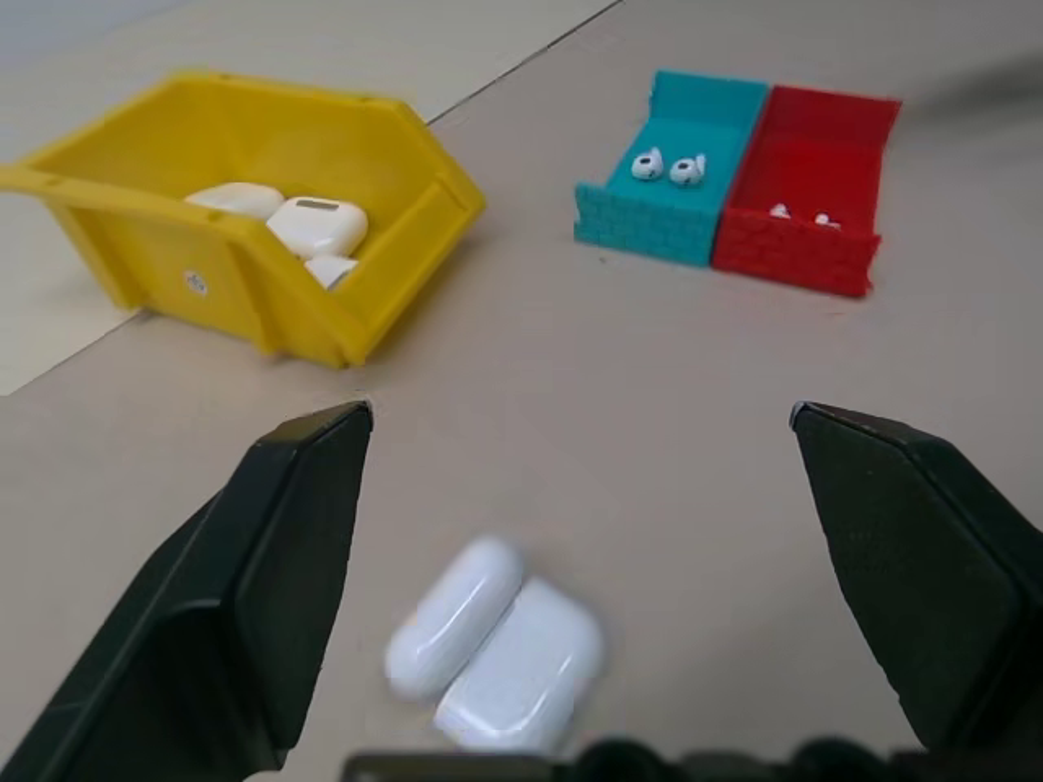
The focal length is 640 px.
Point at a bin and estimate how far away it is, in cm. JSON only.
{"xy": [198, 264], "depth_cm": 26.3}
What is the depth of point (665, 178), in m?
0.37
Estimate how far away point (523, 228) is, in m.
0.34
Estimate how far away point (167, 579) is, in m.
0.06
